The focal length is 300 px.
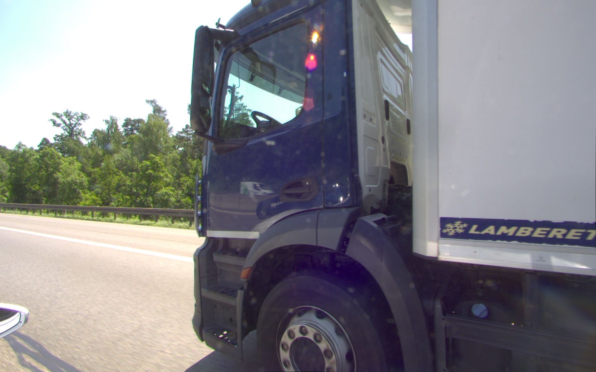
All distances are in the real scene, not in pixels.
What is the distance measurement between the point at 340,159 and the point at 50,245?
10.4 meters

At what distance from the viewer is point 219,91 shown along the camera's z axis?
2064mm

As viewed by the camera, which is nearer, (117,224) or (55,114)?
(117,224)

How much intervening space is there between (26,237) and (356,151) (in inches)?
505

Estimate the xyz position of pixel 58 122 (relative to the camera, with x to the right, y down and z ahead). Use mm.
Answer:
(-51135, -14072, 64868)

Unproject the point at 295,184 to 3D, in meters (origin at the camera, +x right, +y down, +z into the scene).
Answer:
(-0.02, -0.05, 2.04)

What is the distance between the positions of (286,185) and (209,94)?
30.4 inches

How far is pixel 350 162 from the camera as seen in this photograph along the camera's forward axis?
5.99 feet

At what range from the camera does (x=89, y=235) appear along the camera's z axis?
1069 centimetres

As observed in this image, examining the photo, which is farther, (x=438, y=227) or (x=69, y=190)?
(x=69, y=190)

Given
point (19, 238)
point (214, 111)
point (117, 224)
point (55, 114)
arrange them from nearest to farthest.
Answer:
point (214, 111) → point (19, 238) → point (117, 224) → point (55, 114)

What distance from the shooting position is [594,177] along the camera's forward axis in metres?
1.17

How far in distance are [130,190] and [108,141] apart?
22247 mm

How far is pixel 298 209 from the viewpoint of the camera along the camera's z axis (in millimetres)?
2018

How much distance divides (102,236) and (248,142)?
1050 cm

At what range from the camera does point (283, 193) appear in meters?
2.11

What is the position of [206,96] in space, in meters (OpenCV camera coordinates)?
(-0.57, -0.58, 1.91)

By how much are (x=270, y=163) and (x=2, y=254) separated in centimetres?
894

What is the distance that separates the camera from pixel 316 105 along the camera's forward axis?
1.85 m

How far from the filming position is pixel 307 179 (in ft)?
6.52

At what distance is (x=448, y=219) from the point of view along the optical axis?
2199mm

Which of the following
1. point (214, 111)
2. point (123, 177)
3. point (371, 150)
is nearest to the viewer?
point (371, 150)

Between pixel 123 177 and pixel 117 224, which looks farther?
pixel 123 177
